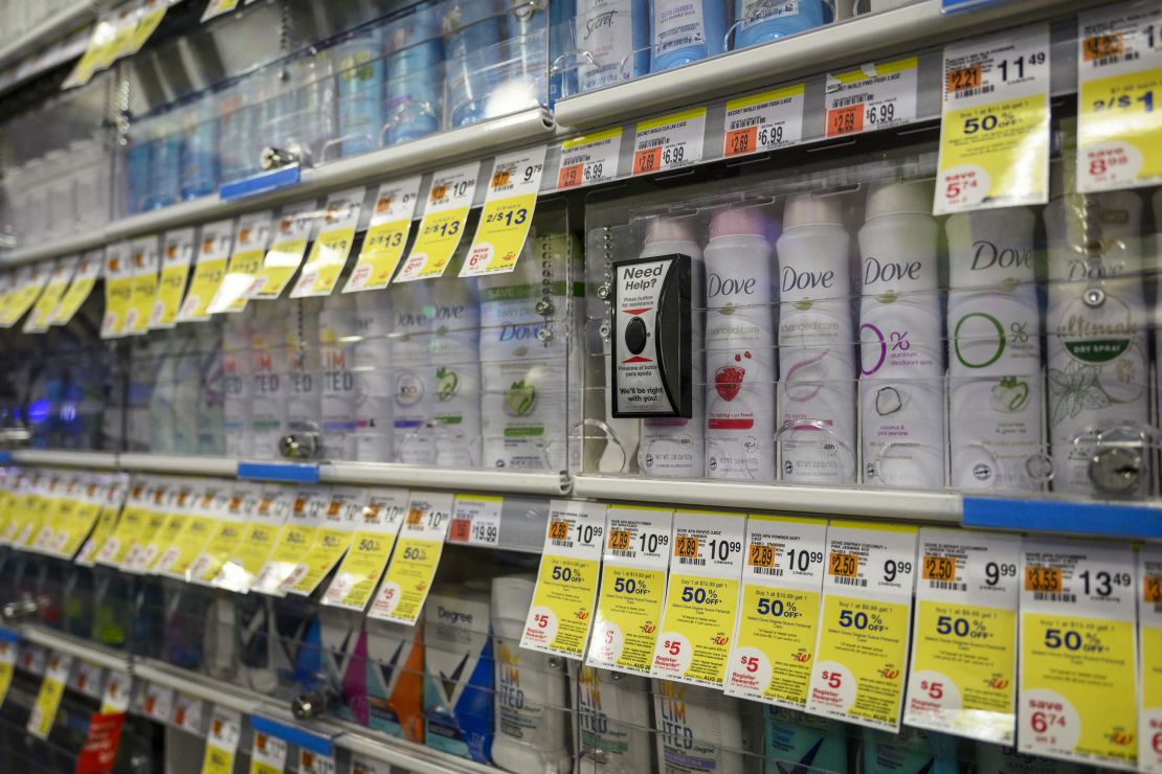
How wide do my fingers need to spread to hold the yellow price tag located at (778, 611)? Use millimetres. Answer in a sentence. The width across the yellow price tag located at (778, 611) works out to 46 mm.
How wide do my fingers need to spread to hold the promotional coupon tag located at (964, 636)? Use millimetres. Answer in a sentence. The width across the promotional coupon tag located at (964, 636) works out to 54 mm.
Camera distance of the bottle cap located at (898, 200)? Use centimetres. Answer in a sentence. From where the picture was taken, the bottle cap located at (898, 200) is about 55.4 cm away.
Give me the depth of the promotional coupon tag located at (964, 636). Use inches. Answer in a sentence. Looking through the camera, the promotional coupon tag located at (964, 636) is about 19.8 in away.
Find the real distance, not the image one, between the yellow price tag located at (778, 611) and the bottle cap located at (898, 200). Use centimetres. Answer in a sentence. From the yellow price tag located at (778, 611) to the bottle cap located at (898, 200) it is 25.3 cm.
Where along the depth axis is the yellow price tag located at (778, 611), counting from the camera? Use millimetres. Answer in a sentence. The yellow price tag located at (778, 611) appears at a camera distance of 556 mm.
